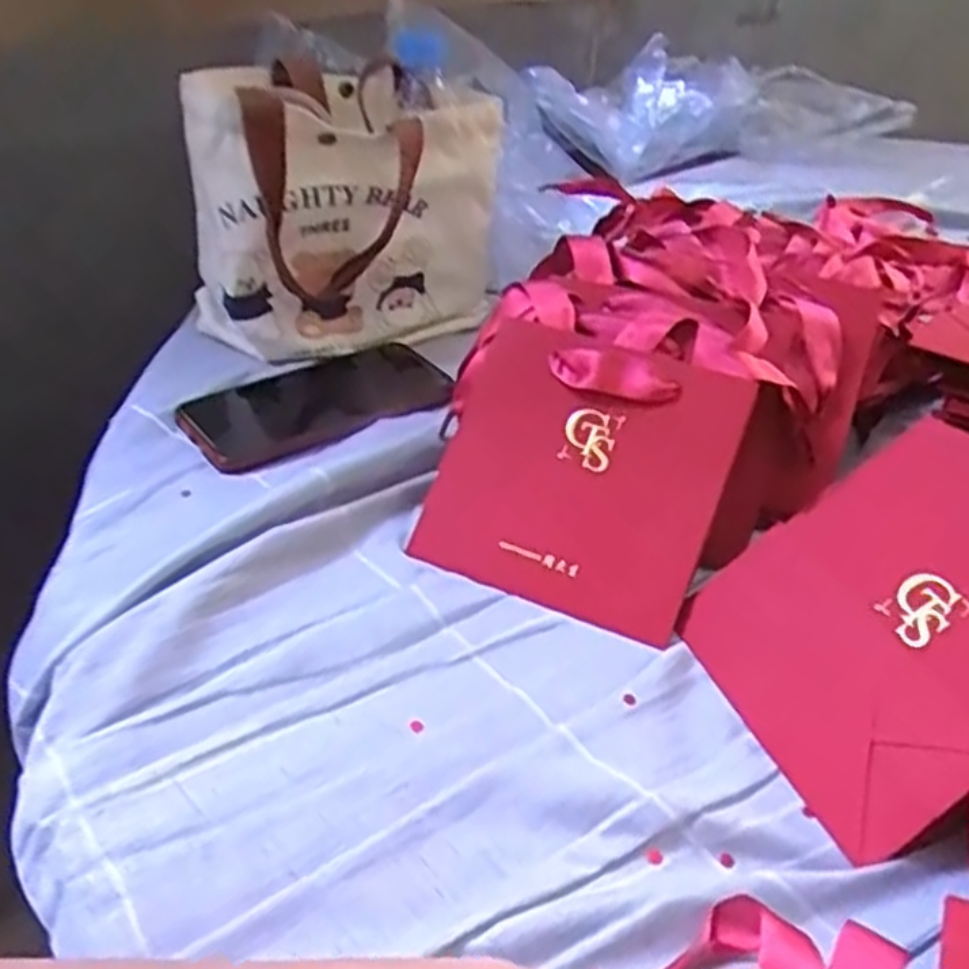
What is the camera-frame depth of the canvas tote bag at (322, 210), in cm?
63.4
